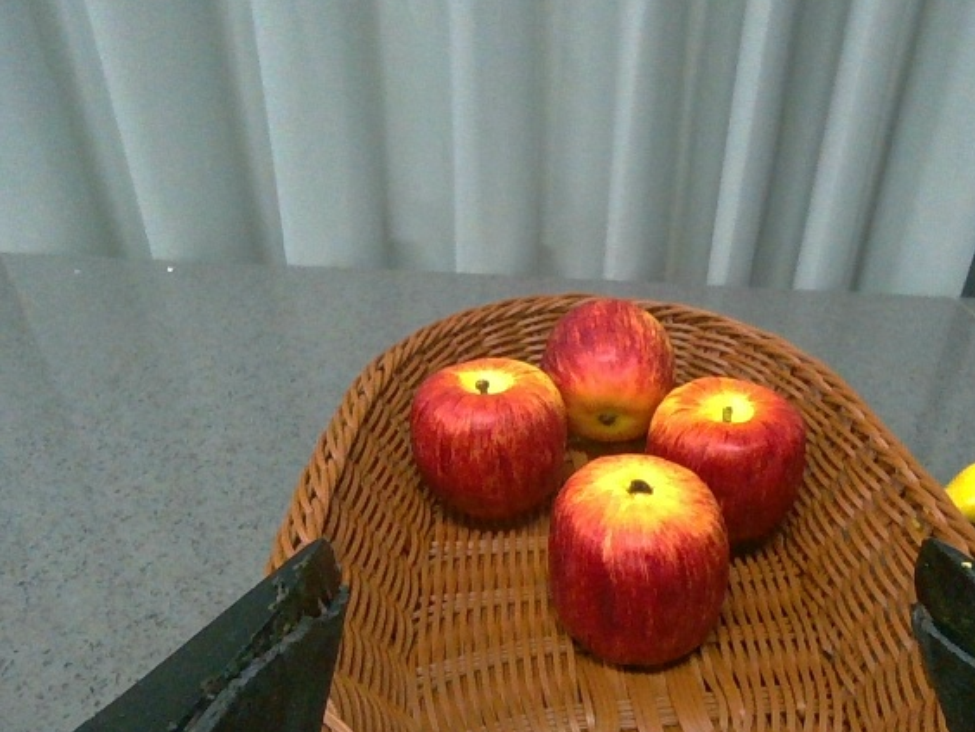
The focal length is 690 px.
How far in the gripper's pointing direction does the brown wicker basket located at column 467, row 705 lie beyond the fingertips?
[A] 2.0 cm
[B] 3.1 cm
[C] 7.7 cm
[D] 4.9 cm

[C] 7.7 cm

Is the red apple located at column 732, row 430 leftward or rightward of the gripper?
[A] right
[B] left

[A] right

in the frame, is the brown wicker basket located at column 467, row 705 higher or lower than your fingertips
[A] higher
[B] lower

[B] lower

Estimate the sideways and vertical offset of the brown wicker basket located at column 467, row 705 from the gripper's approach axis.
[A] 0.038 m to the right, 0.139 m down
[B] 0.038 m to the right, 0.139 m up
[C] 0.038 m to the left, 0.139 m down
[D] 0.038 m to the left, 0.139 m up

[C] 0.038 m to the left, 0.139 m down

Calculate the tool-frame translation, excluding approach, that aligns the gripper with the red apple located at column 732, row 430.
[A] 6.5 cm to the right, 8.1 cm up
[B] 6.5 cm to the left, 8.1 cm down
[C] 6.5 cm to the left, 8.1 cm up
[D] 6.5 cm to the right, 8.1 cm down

[D] 6.5 cm to the right, 8.1 cm down

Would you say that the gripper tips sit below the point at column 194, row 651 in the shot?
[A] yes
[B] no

[B] no

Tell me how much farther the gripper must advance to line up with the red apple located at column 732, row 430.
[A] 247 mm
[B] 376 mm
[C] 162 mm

[C] 162 mm

